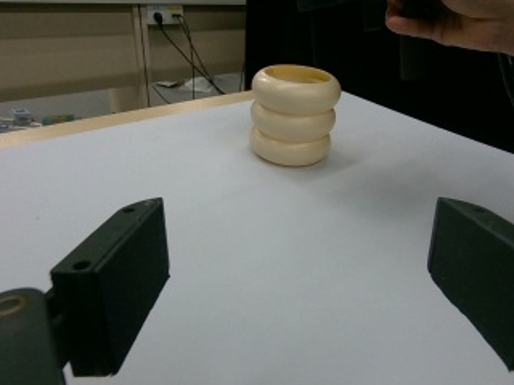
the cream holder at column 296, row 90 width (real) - 10 cm
